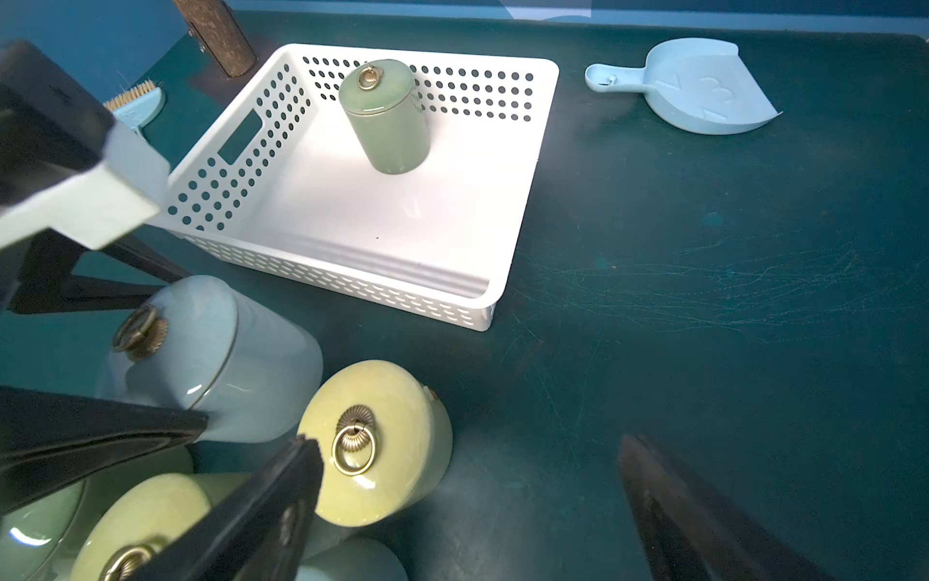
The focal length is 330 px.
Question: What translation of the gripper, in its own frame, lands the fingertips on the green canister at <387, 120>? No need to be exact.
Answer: left: 0.08m, up: 0.07m, forward: 0.30m

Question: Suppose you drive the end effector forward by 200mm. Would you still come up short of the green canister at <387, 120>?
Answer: yes

